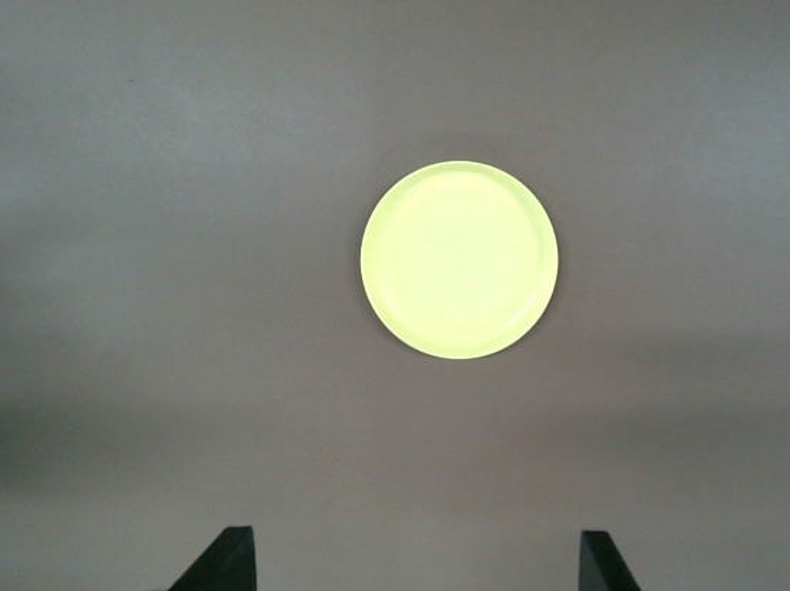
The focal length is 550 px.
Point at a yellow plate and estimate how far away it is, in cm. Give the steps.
Location: (458, 245)
Opposite edges: (459, 161), (459, 358)
Size in the image = 358 - 161 = 197 px
True size ≈ 18.6 cm
Distance = focal length × true size / size in the image = 550 × 18.6 / 197 = 51.9 cm
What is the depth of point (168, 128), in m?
0.512
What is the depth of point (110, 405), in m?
0.571
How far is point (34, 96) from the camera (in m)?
0.507
